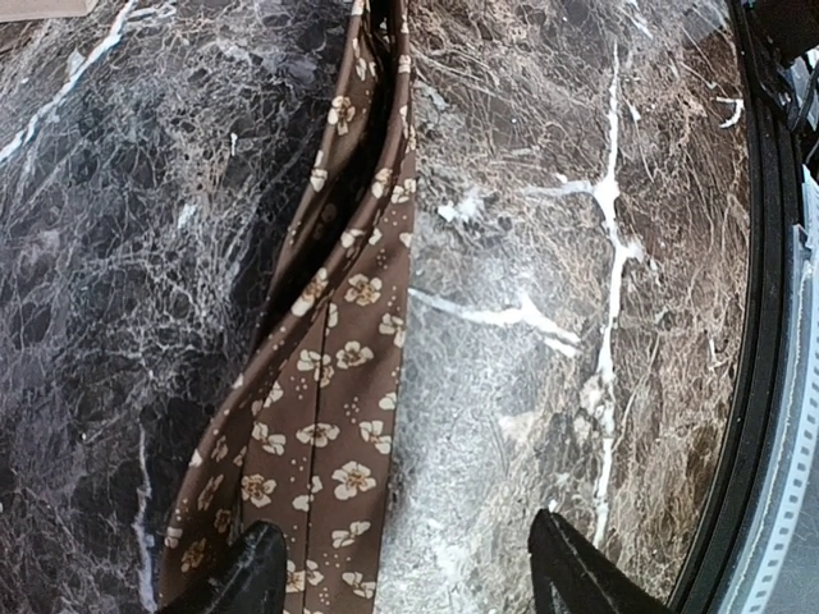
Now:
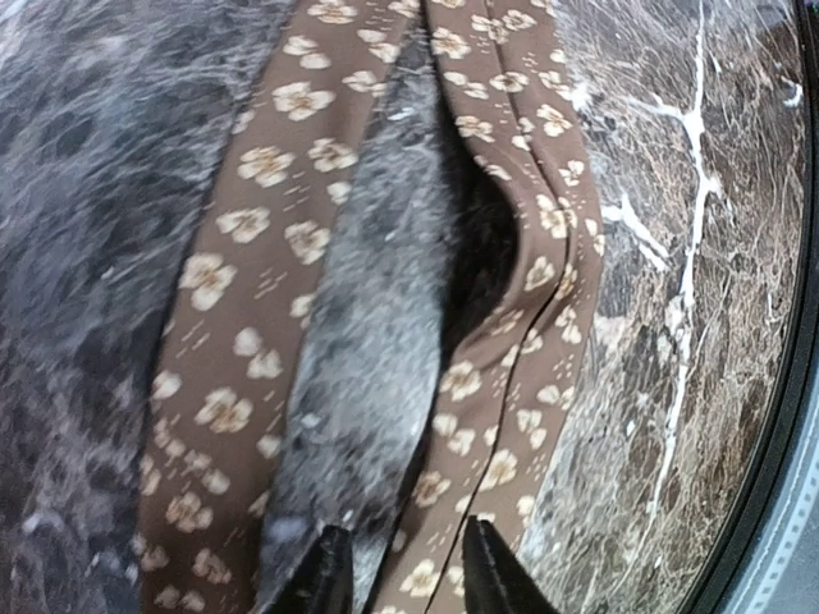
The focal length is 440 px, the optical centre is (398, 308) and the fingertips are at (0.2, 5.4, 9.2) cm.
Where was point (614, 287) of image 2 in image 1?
[519, 386]
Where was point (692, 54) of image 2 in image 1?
[605, 111]
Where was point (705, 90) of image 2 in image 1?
[621, 147]
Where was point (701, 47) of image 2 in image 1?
[616, 99]
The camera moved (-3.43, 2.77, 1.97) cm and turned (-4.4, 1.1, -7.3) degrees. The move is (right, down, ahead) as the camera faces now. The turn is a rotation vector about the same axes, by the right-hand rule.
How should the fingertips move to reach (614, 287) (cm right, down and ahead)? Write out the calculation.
Match in image 1: (519, 386)
Lens distortion: too large to triangulate
Depth by eye: about 13.2 cm
Right of the camera: about 7.1 cm
Down from the camera: about -0.7 cm
From the fingertips = (right, down, depth) - fingertips = (7.1, -0.7, 13.2) - (0.2, 5.4, 9.2) = (6.9, -6.1, 4.0) cm
Between the fingers? no
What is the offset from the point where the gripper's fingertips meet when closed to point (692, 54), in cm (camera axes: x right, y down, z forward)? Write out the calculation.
Match in image 1: (605, 111)
Lens distortion: too large to triangulate
Depth by eye: about 15.2 cm
Right of the camera: about 14.0 cm
Down from the camera: about -12.1 cm
From the fingertips = (right, down, depth) - fingertips = (14.0, -12.1, 15.2) - (0.2, 5.4, 9.2) = (13.8, -17.5, 6.0) cm
Between the fingers? no
